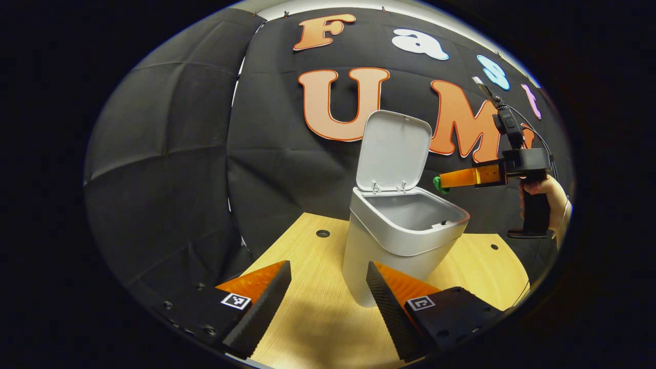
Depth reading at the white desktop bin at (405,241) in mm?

About 211 millimetres.

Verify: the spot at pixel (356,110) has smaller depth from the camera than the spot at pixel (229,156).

Yes.

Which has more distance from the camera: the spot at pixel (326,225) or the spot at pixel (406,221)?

The spot at pixel (326,225).

